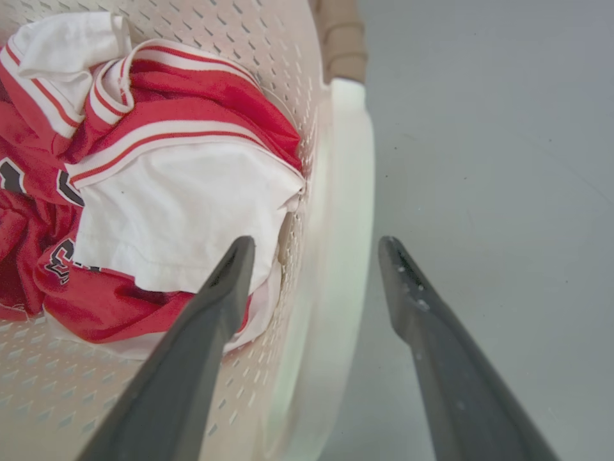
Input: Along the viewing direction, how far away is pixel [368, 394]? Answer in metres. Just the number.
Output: 0.269
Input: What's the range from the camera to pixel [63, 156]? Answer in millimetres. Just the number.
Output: 207
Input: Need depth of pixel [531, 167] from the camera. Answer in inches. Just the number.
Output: 9.1
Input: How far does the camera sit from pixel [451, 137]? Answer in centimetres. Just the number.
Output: 23.2
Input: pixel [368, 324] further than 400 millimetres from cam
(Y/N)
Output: N
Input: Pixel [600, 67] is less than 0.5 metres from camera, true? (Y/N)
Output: Y
